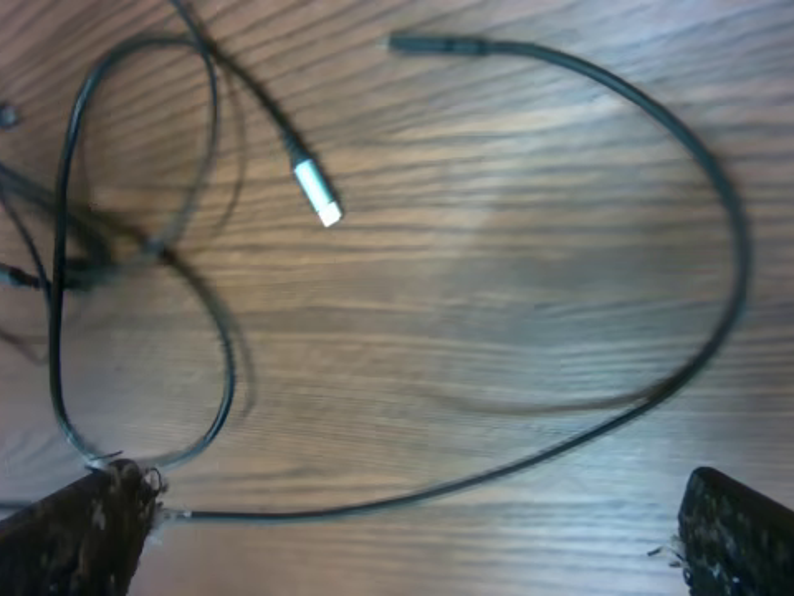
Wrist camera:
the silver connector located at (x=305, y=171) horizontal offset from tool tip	left 52 millimeters
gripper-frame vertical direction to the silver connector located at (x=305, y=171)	up
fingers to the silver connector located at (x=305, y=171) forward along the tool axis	162 millimeters
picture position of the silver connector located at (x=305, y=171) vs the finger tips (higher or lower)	higher
